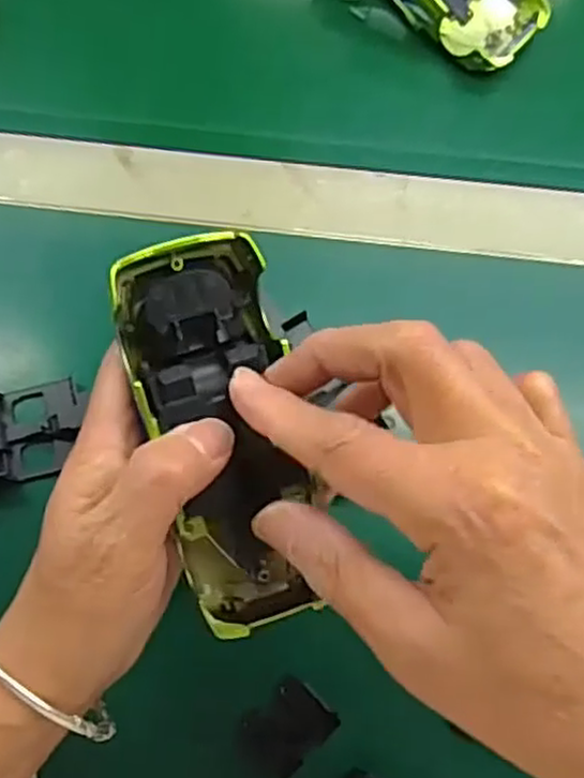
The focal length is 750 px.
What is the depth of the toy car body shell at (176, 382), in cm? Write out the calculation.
Opposite edges: (173, 238), (278, 619)
Real span: about 13.6 cm
Apparent span = sqrt((278 - 173)^2 + (619 - 238)^2) = 395 px
Distance = focal length * real span / apparent span = 750 * 13.6 / 395 = 25.8 cm
